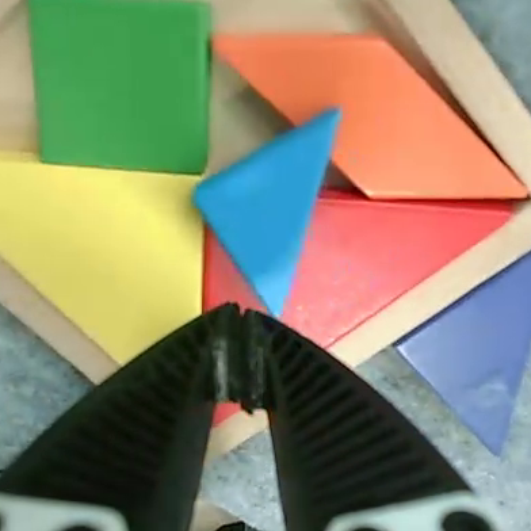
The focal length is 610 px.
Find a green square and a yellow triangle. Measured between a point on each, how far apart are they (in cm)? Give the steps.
Green square: at (121, 80), depth ≈ 12.4 cm
Yellow triangle: at (64, 235), depth ≈ 13.7 cm
Gap in the image plane ≈ 3.6 cm
Depth gap = 13.7 - 12.4 = 1.3 cm
Distance = sqrt(gap in the image plane^2 + depth gap^2) = sqrt(3.6^2 + 1.3^2) = 3.8 cm
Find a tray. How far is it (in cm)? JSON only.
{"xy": [443, 34], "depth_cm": 12.2}
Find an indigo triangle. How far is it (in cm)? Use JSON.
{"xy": [484, 339], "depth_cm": 14.8}
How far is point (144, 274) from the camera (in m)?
0.141
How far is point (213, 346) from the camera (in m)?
0.109
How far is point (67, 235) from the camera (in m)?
0.137
